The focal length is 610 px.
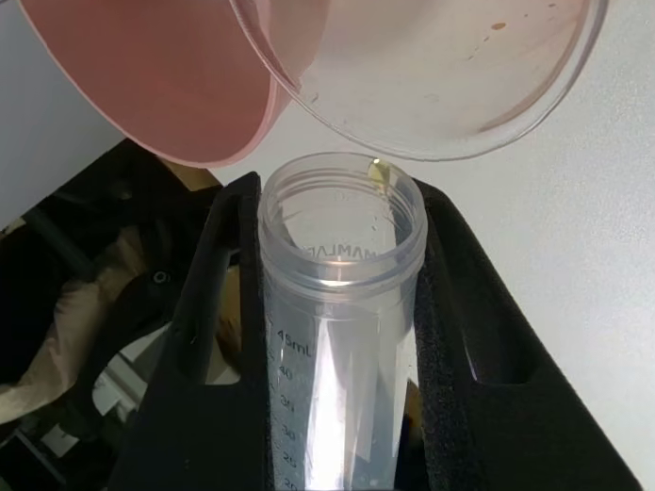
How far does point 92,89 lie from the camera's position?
0.883 feet

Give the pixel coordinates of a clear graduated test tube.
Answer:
(341, 298)

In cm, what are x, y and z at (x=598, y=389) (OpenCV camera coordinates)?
(13.3, 7.0, 31.2)

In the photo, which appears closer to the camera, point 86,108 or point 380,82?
point 380,82

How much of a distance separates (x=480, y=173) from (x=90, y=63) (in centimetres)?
18.3

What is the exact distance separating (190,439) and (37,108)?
55.3 centimetres

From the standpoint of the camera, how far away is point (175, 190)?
3.993ft

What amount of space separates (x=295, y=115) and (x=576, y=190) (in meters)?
0.144

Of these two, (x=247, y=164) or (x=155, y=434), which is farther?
(x=247, y=164)

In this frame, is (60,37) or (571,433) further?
(60,37)

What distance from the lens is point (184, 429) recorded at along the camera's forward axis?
0.074m

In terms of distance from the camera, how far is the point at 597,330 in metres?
0.288

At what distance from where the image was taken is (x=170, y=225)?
1.199m

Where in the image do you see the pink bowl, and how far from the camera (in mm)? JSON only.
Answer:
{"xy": [138, 62], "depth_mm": 276}

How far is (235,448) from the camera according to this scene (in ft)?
0.238

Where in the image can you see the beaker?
(440, 54)

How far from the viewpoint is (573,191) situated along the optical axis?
248 millimetres

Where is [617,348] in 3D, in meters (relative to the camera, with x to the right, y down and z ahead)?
(0.131, 0.046, 0.287)

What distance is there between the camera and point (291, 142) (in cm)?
33.6

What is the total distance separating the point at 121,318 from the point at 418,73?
103.7cm
